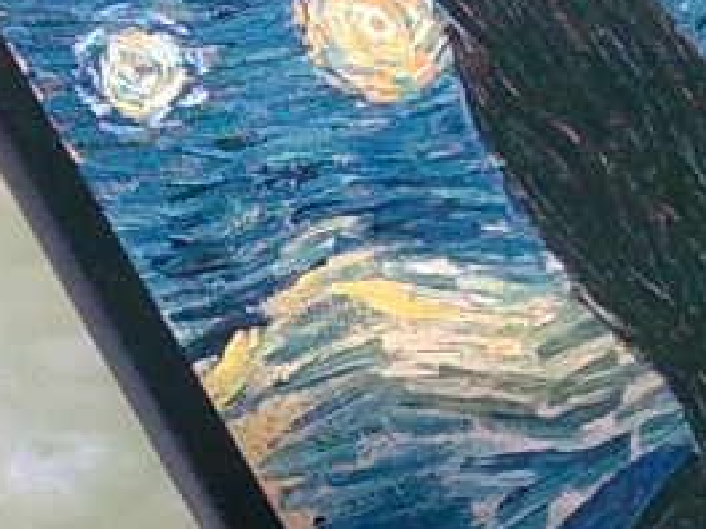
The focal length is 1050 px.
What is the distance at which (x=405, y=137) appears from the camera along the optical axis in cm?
9.8

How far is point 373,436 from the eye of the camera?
3.76 inches

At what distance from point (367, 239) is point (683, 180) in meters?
0.031

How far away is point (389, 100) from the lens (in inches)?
3.88

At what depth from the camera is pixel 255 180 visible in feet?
0.318

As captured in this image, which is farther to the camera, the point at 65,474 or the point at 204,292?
the point at 65,474

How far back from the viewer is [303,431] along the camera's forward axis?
0.095 m

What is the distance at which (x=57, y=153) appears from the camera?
97 mm

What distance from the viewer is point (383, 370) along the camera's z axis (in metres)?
0.096

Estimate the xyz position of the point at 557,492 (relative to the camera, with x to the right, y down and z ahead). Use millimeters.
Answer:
(19, 21, 96)

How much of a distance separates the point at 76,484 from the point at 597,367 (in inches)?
3.98

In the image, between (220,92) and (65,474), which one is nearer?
(220,92)

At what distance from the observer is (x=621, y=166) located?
100mm

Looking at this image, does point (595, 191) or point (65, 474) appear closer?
point (595, 191)

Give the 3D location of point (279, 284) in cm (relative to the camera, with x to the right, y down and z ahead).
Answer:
(-0.6, 0.2, 9.6)

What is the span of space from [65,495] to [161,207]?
0.088 meters

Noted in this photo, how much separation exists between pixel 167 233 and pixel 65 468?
0.087 m

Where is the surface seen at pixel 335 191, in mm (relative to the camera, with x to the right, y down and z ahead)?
(-1, -7, 97)

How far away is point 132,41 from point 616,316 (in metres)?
0.050

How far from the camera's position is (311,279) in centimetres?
9.7
